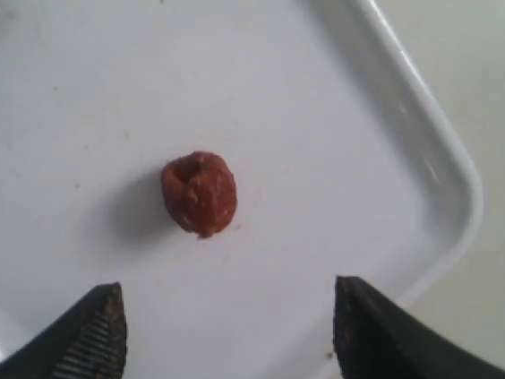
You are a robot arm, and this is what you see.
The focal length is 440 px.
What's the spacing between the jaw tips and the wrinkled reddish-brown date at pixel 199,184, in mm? 43 mm
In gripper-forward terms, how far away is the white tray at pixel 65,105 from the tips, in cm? 5.1 cm
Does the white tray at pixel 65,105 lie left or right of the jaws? Left
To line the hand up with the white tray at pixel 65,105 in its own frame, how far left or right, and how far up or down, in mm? Left: 55 mm / up: 47 mm
